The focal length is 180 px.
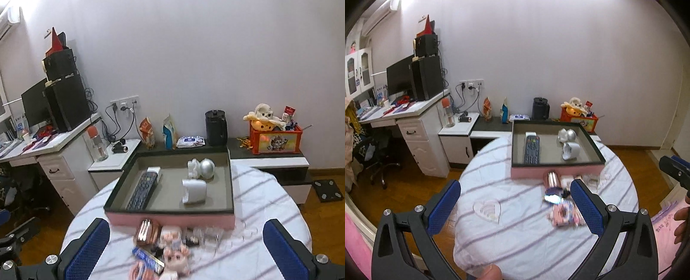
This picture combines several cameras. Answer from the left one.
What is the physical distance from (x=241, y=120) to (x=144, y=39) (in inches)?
34.39

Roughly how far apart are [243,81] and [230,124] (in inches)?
12.86

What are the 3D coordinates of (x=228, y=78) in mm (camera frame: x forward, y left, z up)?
(1124, -356, 419)

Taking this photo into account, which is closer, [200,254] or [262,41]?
[200,254]

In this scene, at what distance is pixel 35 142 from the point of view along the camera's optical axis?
120.1 cm

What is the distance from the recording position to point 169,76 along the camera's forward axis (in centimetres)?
120.4

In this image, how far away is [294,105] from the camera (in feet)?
3.540

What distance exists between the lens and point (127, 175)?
0.492 metres

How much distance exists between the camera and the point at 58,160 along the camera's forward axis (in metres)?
1.013

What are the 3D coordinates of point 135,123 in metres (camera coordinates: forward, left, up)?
(1.411, 0.285, 0.133)

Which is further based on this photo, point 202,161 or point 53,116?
point 53,116

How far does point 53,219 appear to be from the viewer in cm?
142.3

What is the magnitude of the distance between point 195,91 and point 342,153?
4.555ft

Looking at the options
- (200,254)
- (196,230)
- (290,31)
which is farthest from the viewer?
(290,31)

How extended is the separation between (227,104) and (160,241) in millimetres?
1072

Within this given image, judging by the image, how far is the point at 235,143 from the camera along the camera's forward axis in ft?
4.003

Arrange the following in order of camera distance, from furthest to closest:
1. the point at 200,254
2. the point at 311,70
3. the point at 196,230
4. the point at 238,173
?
the point at 311,70, the point at 238,173, the point at 196,230, the point at 200,254

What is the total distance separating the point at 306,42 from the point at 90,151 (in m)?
1.704

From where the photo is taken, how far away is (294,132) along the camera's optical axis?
0.930 metres

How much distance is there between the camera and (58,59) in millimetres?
1003

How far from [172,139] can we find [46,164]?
90.6cm

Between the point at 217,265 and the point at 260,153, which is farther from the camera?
the point at 260,153

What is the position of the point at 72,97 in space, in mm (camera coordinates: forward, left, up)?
(1168, 716, 330)
